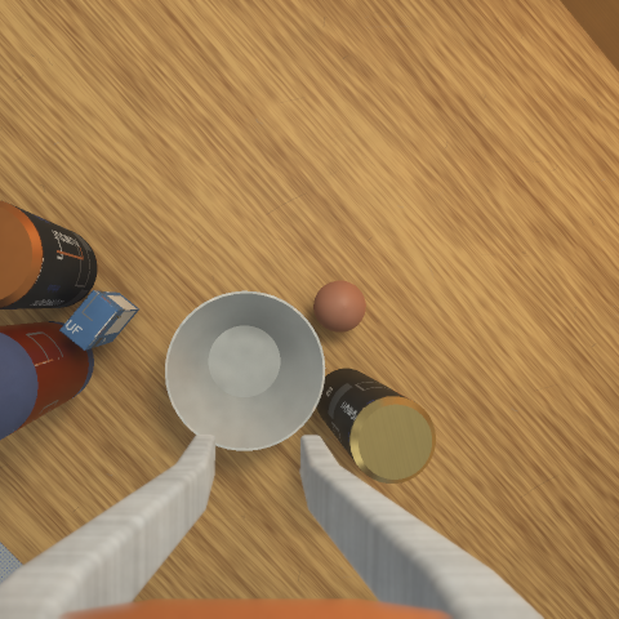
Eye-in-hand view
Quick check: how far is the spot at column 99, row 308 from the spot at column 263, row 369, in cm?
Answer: 14.7
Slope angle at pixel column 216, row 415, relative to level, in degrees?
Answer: 65
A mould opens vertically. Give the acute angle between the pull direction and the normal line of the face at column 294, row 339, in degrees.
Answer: 65
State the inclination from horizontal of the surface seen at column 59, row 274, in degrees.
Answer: 90
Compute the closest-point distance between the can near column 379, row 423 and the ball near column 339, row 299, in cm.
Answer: 3.3
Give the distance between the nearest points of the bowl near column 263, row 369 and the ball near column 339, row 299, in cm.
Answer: 2.4
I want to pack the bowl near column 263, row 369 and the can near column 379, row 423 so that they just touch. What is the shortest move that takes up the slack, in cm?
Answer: 0.8
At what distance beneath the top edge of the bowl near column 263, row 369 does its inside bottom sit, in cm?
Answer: 5.8
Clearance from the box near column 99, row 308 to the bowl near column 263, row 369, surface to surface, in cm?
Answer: 4.0
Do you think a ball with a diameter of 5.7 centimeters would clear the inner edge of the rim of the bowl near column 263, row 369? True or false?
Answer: True.
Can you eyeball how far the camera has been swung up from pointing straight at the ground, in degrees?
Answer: 9
